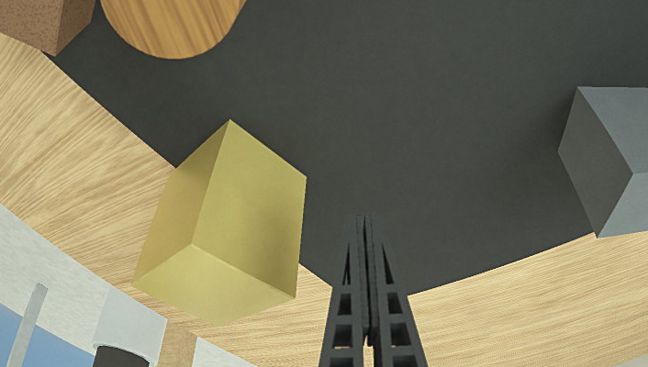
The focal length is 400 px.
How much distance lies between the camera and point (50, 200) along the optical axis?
0.228 meters

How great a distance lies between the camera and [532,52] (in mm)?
141

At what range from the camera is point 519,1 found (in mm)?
125

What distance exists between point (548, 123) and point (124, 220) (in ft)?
0.833

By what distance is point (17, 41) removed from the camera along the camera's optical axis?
0.460 ft

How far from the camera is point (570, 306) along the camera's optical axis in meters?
0.320

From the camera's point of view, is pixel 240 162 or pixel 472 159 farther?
pixel 472 159

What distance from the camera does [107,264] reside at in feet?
0.938

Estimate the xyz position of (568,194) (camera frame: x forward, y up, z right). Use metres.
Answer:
(0.202, -0.006, 0.143)

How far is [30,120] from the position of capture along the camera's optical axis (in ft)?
0.577

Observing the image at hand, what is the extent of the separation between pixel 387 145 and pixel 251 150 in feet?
0.205

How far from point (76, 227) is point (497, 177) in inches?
10.99

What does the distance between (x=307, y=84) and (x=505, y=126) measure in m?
0.092

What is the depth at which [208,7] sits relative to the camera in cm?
8.2

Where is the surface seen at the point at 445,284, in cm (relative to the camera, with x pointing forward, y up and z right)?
(28.2, -7.6, 9.1)

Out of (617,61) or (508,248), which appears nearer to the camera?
(617,61)
